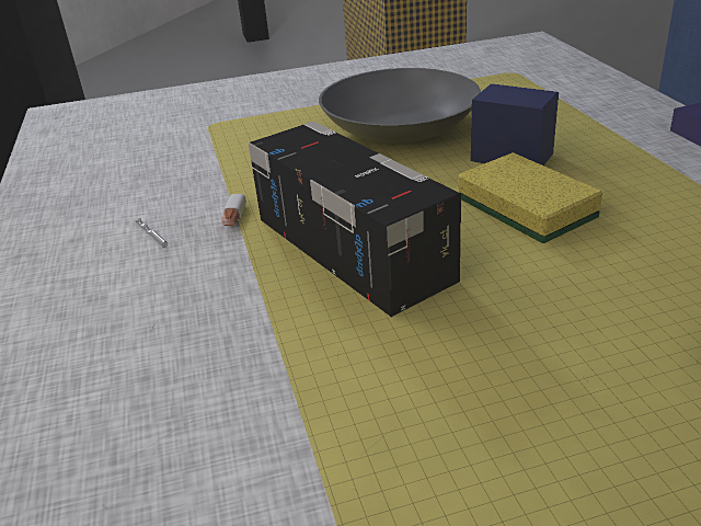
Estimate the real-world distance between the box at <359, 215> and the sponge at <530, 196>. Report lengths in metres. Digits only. 0.174
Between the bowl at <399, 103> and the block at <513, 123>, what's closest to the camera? block
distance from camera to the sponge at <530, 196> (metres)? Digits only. 0.578
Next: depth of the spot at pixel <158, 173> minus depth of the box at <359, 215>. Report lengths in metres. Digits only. 0.250
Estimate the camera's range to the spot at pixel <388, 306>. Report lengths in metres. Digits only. 0.494
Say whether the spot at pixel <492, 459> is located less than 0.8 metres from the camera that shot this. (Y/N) Y
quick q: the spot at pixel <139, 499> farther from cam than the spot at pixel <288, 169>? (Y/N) N
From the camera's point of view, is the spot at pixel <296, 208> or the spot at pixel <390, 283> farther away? spot at pixel <296, 208>
